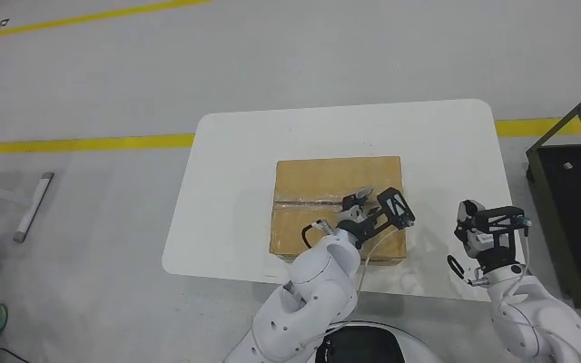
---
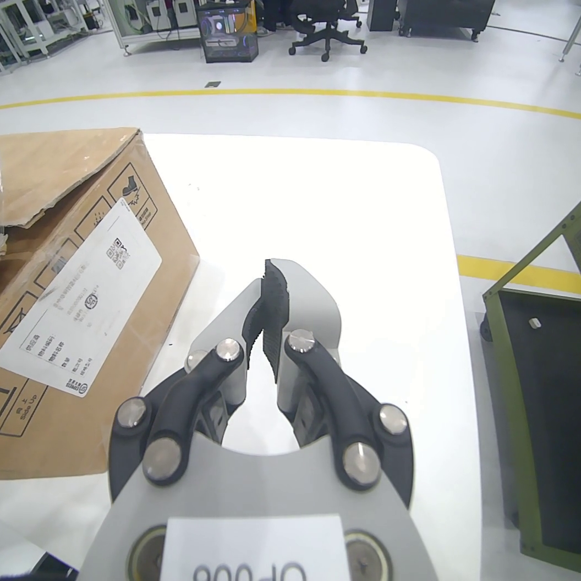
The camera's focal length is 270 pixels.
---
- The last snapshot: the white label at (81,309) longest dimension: 13.0 cm
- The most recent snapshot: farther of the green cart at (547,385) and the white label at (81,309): the green cart
